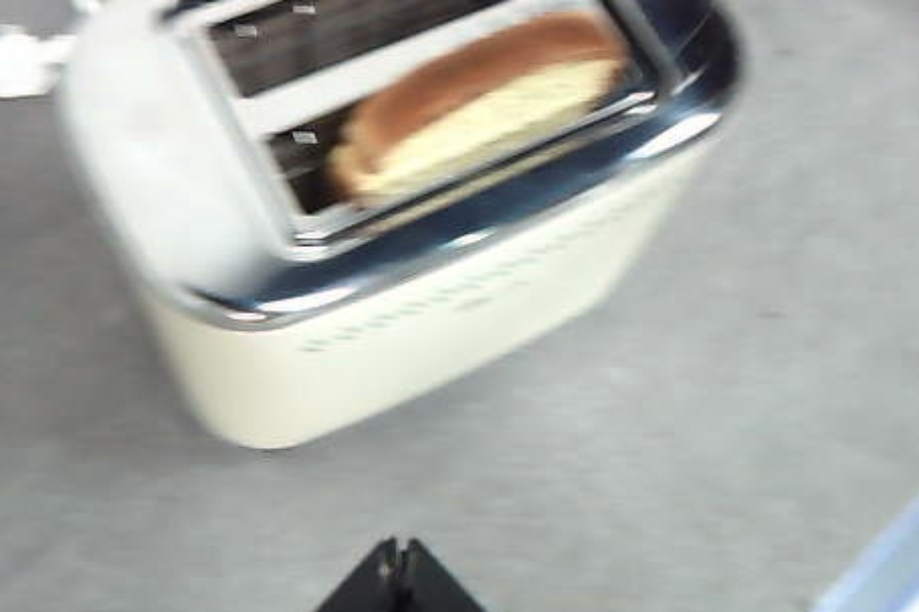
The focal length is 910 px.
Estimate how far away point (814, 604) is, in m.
0.475
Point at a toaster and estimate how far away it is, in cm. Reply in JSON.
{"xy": [305, 312], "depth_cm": 31.2}
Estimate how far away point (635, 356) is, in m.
0.513
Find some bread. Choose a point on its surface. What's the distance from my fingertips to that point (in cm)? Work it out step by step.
Where the fingertips would meet: pixel (398, 570), depth: about 13.3 cm
Bread: pixel (530, 79), depth: about 32.6 cm
Ahead = object depth - fingertip depth = 32.6 - 13.3 = 19.3 cm
Right of the fingertips: about 4.7 cm
Down from the fingertips: about -13.5 cm
Total distance = sqrt(ahead^2 + right^2 + down^2) = sqrt(19.3^2 + 4.7^2 + (-13.5)^2) = 24.0 cm
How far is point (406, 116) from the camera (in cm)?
31.5
